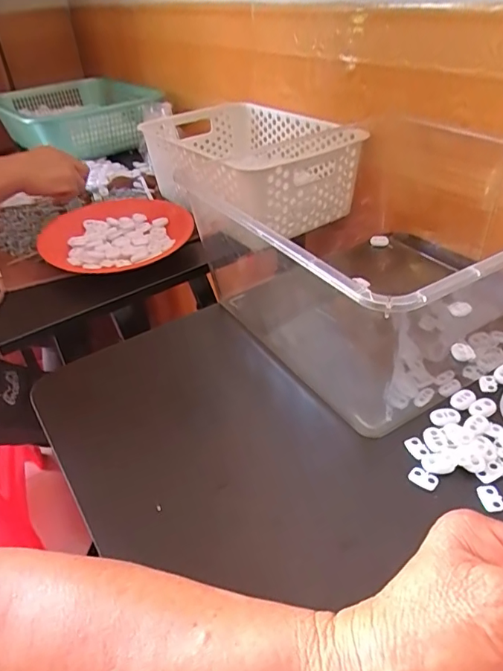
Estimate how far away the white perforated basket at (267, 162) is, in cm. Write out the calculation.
Endpoints: (139, 129), (355, 180)
Physical span: about 33.4 cm
Apparent span = sqrt((355 - 139)^2 + (180 - 129)^2) = 222 px
Focal length: about 480 px
Distance = focal length * physical span / apparent span = 480 * 33.4 / 222 = 72.2 cm
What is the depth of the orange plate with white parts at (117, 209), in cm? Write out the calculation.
Endpoints: (36, 250), (193, 221)
Physical span: about 21.5 cm
Apparent span = sqrt((193 - 36)^2 + (250 - 221)^2) = 160 px
Distance = focal length * physical span / apparent span = 480 * 21.5 / 160 = 64.5 cm
